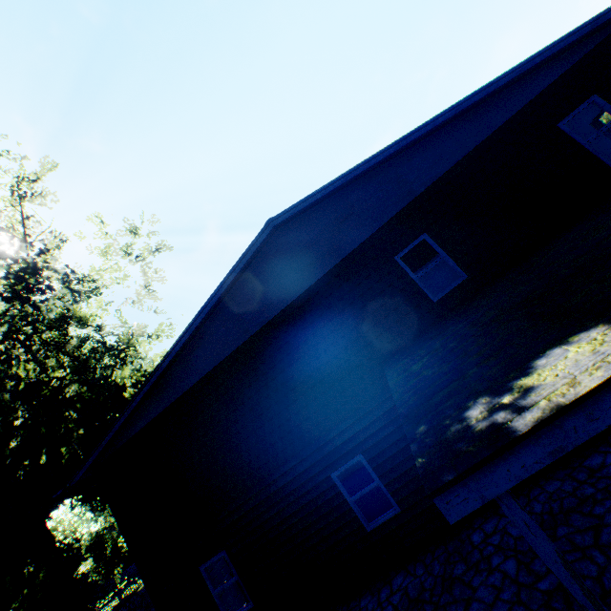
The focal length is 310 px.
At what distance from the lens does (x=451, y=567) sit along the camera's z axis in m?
6.36

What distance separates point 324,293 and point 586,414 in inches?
257

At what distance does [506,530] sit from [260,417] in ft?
20.4

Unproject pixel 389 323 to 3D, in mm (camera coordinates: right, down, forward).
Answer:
(2269, 474, 8203)

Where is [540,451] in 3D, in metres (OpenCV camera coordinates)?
(2.17, 1.34, 2.82)

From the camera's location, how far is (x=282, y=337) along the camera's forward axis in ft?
29.7

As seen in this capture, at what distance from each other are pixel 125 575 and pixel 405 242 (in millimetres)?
86191

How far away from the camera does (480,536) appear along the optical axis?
21.6 ft

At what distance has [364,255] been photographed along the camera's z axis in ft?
28.2

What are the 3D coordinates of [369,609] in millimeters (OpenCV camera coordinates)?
(1449, 6835, 6867)

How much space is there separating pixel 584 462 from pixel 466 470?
588 centimetres

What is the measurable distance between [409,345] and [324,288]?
9.12 feet

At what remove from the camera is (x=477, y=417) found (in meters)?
3.44

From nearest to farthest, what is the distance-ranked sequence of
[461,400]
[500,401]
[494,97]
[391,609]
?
[500,401] → [461,400] → [391,609] → [494,97]

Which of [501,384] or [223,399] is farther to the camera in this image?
[223,399]

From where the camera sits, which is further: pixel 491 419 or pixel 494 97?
pixel 494 97

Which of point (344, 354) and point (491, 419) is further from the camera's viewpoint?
point (344, 354)

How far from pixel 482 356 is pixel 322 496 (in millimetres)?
6092

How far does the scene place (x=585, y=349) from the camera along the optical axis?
316 centimetres

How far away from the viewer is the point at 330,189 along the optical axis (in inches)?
336

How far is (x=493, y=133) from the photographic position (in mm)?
7977

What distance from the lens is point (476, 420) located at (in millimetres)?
3404

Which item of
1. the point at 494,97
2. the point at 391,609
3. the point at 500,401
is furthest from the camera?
the point at 494,97
